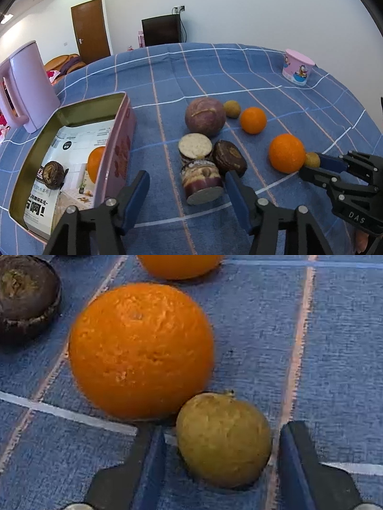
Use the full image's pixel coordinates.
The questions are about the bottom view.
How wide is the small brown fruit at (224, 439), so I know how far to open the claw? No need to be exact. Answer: About 3 centimeters across.
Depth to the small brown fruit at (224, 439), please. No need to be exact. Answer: I'd estimate 11 centimeters.
